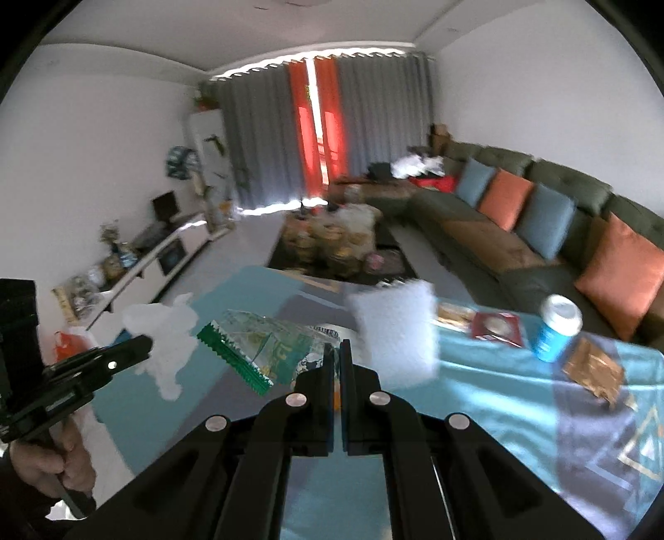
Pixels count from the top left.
What's the depth of the red packet at pixel (495, 329) in this frame? Measure in m. Don't guess: give "can't see it" if it isn't shown.
Answer:
0.31
i need the depth for the sofa at pixel (518, 216)
Measure in m. Don't guess: give "can't see it" if it isn't shown.
Answer:
1.34
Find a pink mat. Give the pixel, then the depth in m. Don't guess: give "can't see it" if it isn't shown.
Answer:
can't see it
